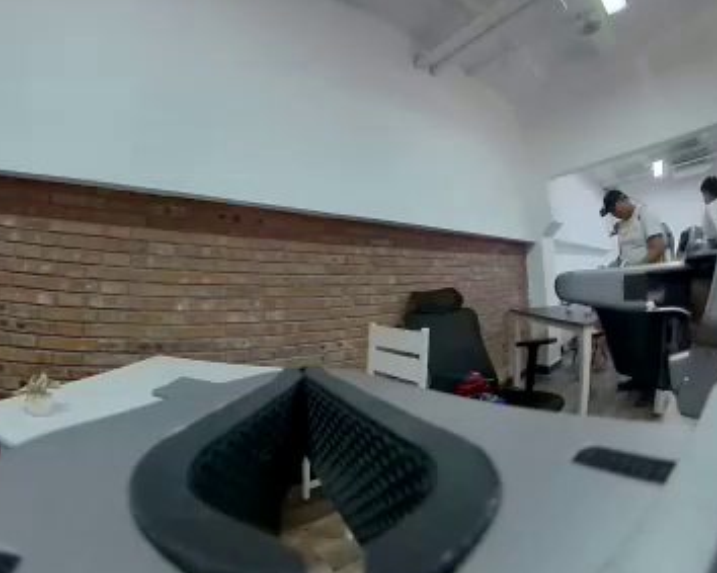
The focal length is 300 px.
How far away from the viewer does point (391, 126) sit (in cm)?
181.6

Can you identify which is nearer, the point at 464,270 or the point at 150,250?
the point at 150,250

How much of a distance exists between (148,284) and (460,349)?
1653 millimetres

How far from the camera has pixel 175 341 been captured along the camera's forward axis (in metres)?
1.163

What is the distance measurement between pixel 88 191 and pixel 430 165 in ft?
6.708

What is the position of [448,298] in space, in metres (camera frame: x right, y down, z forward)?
(0.565, 0.085, 1.975)

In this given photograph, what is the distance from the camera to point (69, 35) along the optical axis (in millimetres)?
632

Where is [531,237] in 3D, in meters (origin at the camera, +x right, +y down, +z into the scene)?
(1.818, -0.433, 3.082)

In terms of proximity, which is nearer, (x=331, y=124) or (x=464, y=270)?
(x=331, y=124)

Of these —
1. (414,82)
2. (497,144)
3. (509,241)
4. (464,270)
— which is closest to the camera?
(414,82)

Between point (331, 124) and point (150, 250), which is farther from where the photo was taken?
point (331, 124)

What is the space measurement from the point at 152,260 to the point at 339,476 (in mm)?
1311

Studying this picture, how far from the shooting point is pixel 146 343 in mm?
1088

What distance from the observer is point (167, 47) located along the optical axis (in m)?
0.921

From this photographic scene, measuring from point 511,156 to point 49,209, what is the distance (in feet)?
12.235

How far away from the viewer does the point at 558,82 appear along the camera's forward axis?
9.372 feet

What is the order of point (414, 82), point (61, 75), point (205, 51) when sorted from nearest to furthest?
point (61, 75), point (205, 51), point (414, 82)

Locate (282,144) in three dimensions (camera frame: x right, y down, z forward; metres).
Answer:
(-0.354, -0.677, 1.324)

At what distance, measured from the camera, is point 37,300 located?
802 mm

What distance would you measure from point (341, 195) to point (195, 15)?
1239 mm

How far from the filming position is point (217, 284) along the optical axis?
127.6cm

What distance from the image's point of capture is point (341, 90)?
1.560 meters

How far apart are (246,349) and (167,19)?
65.30 inches
